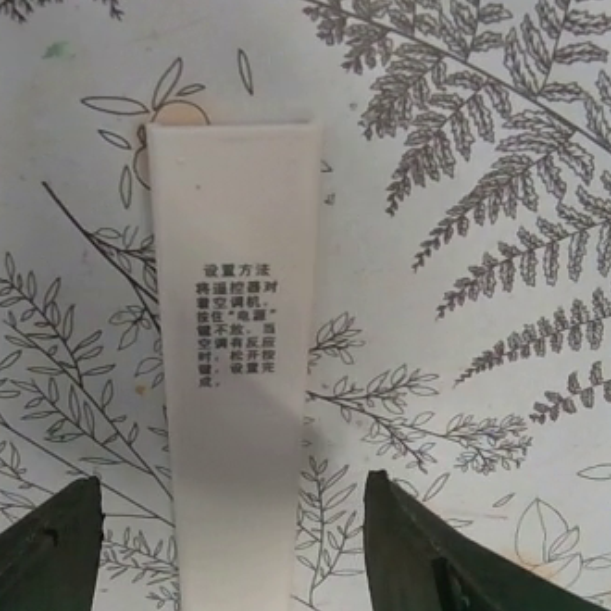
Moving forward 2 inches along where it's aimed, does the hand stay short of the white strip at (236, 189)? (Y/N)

N

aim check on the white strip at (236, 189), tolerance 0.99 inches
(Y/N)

N

